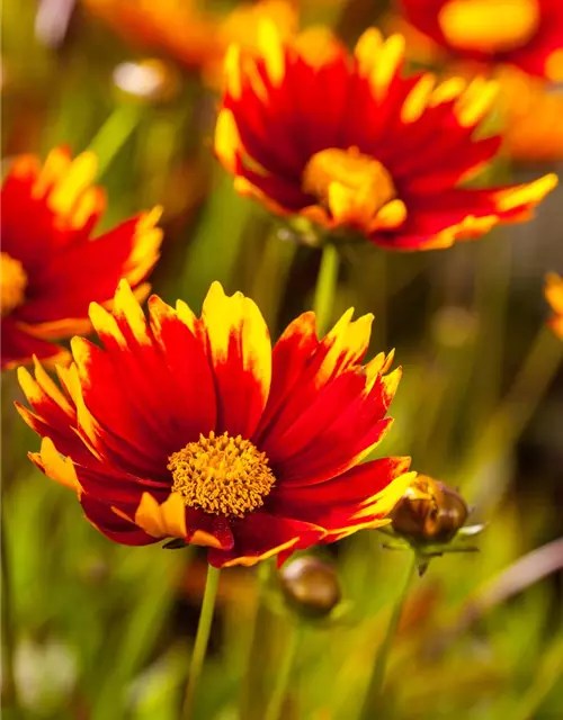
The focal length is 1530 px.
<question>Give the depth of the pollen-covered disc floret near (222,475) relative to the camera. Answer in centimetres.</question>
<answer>Approximately 16.5 cm.</answer>
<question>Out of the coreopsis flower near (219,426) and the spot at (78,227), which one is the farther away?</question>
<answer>The spot at (78,227).</answer>
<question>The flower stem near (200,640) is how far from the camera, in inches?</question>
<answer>Approximately 6.5 in.</answer>
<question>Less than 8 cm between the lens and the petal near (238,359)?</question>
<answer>No.</answer>
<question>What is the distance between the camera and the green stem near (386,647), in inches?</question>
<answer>Approximately 7.4 in.</answer>
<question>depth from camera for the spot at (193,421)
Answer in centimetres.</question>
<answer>Approximately 17.3 cm.</answer>
